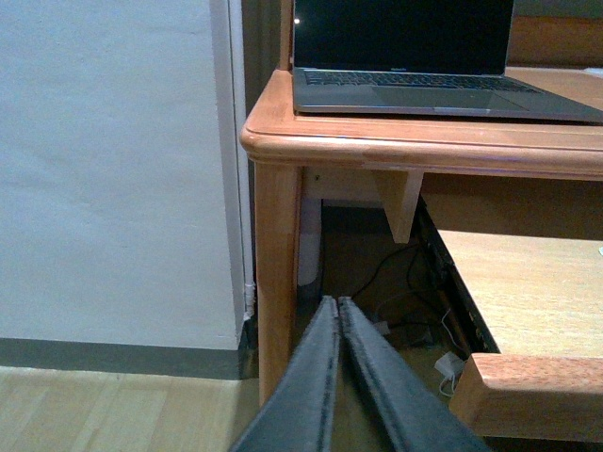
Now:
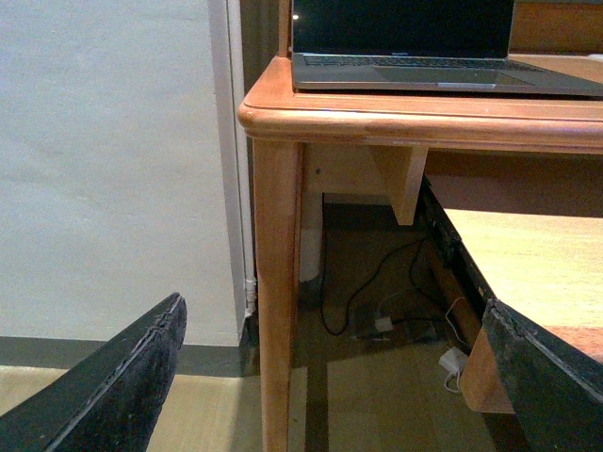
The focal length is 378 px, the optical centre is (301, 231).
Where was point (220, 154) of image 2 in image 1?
[221, 163]
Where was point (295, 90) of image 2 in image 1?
[296, 113]
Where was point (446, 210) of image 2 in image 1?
[440, 232]
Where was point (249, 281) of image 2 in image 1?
[248, 285]
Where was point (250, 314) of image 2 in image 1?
[248, 317]
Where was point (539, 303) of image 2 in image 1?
[526, 330]
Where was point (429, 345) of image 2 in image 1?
[425, 349]
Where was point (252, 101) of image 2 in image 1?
[253, 125]
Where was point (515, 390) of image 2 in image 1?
on the gripper
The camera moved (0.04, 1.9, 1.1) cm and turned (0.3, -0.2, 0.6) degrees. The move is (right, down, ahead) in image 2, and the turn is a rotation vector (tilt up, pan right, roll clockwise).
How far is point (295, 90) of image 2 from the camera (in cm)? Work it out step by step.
Same point in image 1: (296, 113)
Lens distortion: small
Corrected for the turn = (296, 113) rotated by (-0.3, 0.2, -0.6) degrees = (296, 115)
Disparity in y = 115 - 90 = 25 px
Pixels from centre = 115 - 231 = -116 px
Depth = (focal length * move down - pixels from centre * move ahead) / disparity = (378 * 1.9 - (-116) * 1.1) / 25 = (718.2 - (-127.6)) / 25 = 845.8 / 25 = 33.8 cm
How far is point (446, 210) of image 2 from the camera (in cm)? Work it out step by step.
Same point in image 1: (440, 232)
Lens distortion: small
Corrected for the turn = (440, 232) rotated by (-0.3, 0.2, -0.6) degrees = (442, 233)
Disparity in y = 233 - 210 = 23 px
Pixels from centre = 233 - 231 = 2 px
Depth = (focal length * move down - pixels from centre * move ahead) / disparity = (378 * 1.9 - 2 * 1.1) / 23 = (718.2 - 2.2) / 23 = 716 / 23 = 31.1 cm
